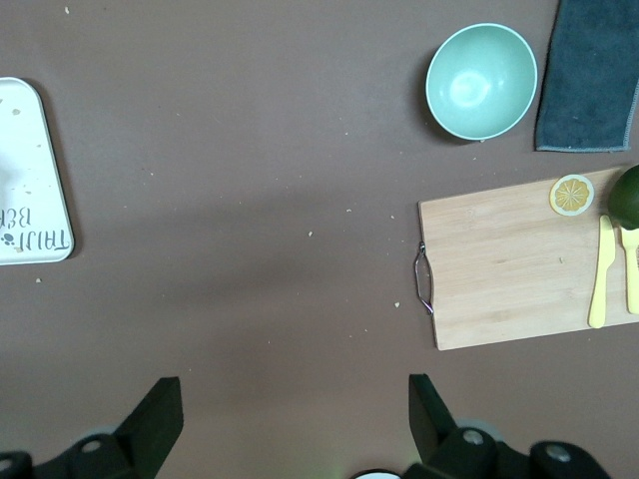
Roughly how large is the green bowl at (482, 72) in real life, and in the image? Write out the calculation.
True size ≈ 13.4 cm
Opposite edges: (443, 43), (520, 119)
Size in the image = √((520 - 443)² + (119 - 43)²) = 108 px
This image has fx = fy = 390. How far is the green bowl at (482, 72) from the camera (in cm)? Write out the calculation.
Distance from the camera = focal length · true size / size in the image = 390 · 13.4 / 108 = 48.4 cm
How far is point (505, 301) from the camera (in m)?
0.576
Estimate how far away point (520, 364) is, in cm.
60.8
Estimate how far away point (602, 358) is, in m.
0.599
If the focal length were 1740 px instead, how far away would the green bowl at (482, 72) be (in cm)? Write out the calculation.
Distance from the camera = focal length · true size / size in the image = 1740 · 13.4 / 108 = 215.9 cm
